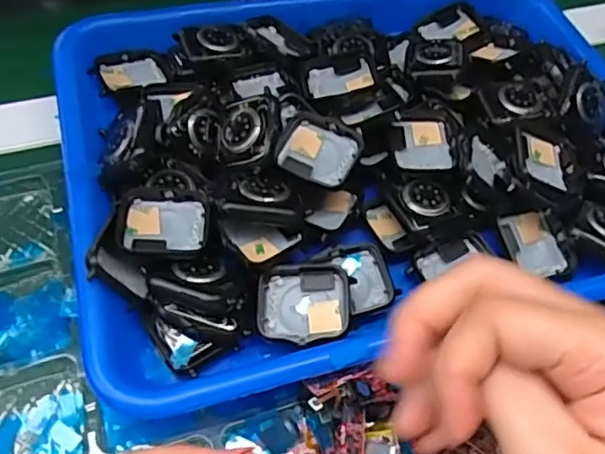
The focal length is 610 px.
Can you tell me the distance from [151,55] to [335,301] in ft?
0.65

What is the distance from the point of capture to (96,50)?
35.7cm

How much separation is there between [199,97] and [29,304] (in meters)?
0.14

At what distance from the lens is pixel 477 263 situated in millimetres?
200

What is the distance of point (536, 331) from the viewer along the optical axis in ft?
0.57

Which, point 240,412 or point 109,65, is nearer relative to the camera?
point 240,412

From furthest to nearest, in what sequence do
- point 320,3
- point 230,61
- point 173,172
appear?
point 320,3 → point 230,61 → point 173,172

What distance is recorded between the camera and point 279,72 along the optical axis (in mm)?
363

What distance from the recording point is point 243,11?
384mm

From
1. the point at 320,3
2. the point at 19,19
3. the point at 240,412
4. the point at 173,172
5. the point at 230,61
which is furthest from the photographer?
the point at 19,19

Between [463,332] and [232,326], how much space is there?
0.12 m

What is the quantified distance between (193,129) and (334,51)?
10.1cm

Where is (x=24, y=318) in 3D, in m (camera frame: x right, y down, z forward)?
(-0.135, 0.044, 0.297)

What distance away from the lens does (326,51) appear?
36.4cm

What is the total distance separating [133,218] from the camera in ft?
0.95

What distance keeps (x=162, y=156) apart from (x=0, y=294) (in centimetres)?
10.5

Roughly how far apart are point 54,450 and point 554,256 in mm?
258

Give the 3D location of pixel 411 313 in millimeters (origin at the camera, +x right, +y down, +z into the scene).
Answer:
(35, 28, 198)

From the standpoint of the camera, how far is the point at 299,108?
0.33 m

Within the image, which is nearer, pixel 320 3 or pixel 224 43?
pixel 224 43

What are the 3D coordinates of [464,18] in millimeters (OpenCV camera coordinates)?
(110, -142, 417)

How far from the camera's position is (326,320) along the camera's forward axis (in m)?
0.28

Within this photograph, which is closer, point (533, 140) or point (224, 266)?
point (224, 266)
